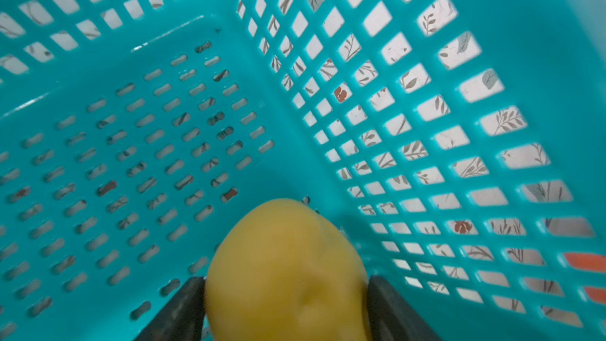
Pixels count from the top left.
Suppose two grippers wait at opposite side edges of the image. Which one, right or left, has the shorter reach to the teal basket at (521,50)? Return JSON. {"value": "right"}
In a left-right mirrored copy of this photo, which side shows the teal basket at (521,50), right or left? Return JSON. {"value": "left"}
